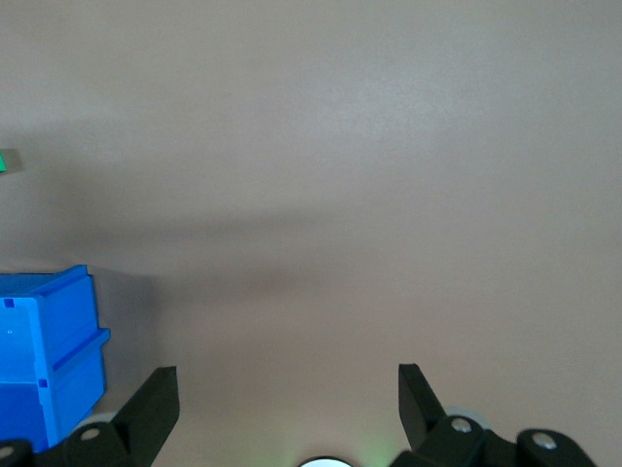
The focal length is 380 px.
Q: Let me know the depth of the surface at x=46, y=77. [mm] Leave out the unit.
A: 568
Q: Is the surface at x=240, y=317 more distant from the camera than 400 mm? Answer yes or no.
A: Yes.
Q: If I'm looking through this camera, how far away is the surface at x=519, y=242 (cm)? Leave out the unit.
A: 58.8
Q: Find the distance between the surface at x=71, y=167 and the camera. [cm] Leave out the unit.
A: 59.7
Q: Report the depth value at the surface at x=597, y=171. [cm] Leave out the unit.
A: 55.9
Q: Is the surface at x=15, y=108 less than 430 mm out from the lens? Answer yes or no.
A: No.
